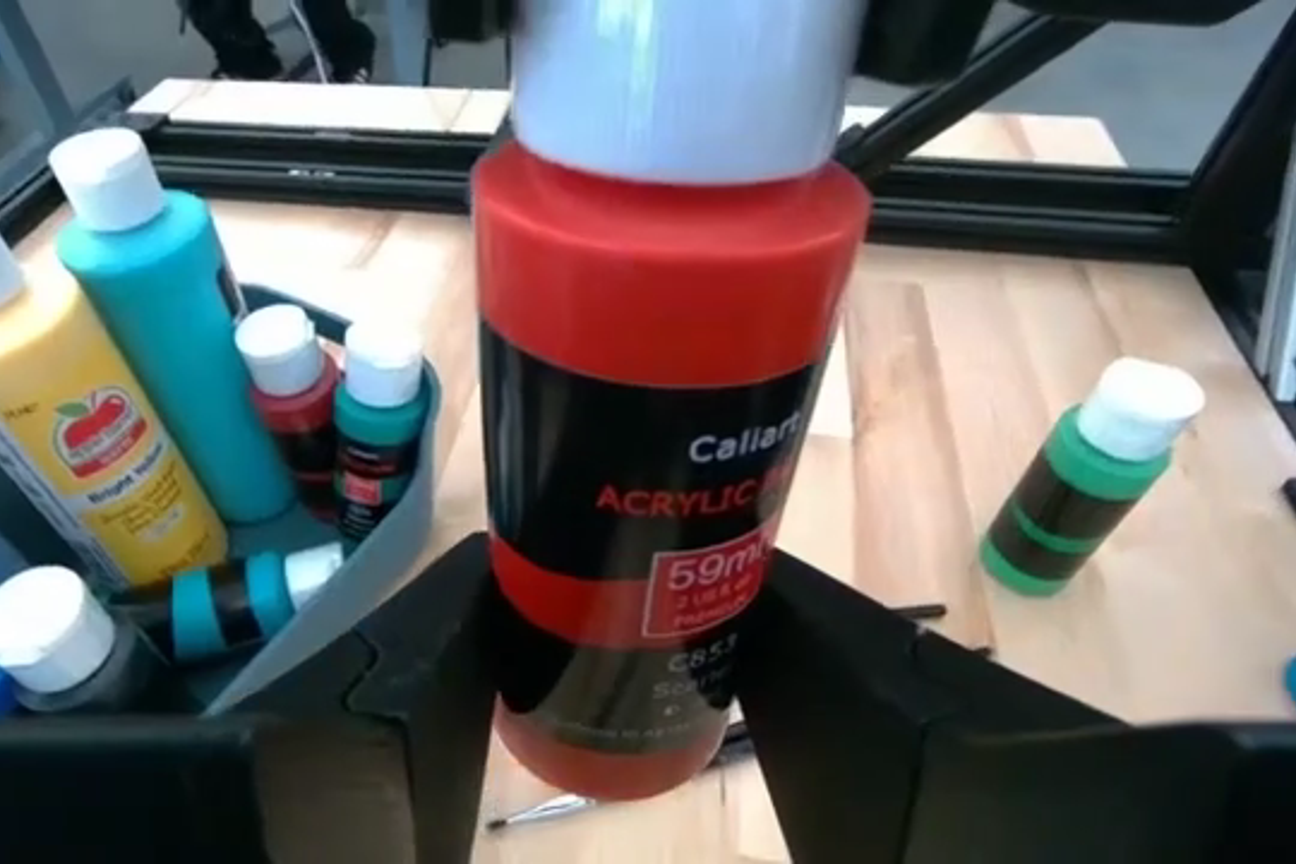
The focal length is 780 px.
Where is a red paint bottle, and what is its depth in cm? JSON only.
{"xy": [670, 457], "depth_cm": 6.8}
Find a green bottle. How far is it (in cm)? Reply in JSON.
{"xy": [1078, 481], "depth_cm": 25.9}
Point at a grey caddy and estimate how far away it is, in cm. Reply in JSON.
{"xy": [334, 589], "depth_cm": 25.9}
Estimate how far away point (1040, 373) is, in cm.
38.6
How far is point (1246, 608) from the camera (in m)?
0.295
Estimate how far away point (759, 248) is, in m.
0.058
